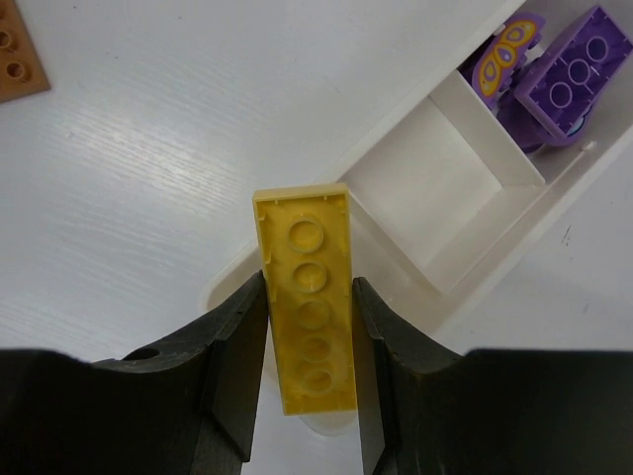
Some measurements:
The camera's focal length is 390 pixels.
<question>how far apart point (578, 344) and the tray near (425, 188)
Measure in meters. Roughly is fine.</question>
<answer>Around 0.16 meters.</answer>
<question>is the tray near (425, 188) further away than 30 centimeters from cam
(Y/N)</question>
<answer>N</answer>
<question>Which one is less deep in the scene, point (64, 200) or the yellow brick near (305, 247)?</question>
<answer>the yellow brick near (305, 247)</answer>
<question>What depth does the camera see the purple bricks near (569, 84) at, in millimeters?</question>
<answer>Around 195 millimeters.</answer>
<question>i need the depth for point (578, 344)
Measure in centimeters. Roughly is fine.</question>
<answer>Close to 27 centimeters.</answer>
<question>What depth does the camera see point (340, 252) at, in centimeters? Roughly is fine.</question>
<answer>Its depth is about 13 centimeters.</answer>
